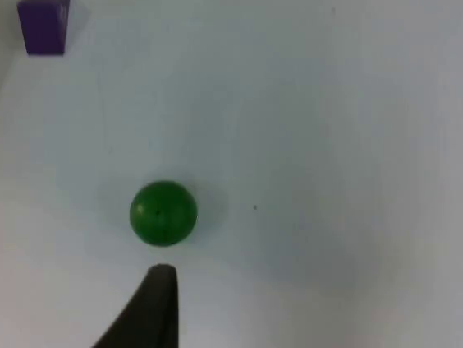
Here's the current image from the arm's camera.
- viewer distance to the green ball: 31.8 centimetres
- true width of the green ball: 4.4 centimetres
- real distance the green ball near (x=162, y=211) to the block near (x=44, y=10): 17.9 centimetres
